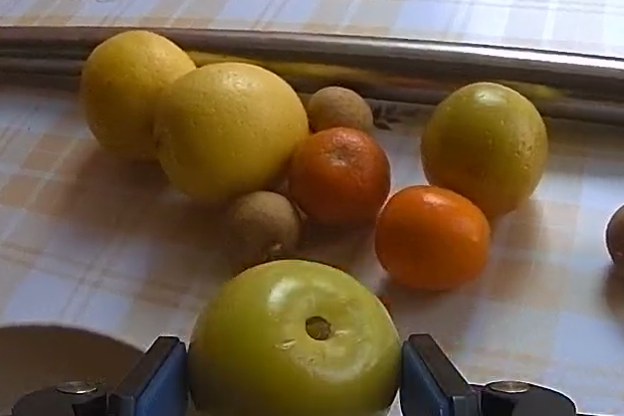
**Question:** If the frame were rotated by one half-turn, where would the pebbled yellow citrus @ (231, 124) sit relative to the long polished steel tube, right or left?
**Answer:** Right.

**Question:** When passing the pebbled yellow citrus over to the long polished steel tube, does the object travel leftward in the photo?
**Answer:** No.

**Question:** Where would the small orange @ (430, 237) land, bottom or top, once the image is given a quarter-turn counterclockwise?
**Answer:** Top.

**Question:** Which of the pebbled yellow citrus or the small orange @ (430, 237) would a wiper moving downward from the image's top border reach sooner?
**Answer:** The pebbled yellow citrus.

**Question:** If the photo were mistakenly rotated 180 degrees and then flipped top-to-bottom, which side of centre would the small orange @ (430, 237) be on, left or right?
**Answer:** Left.

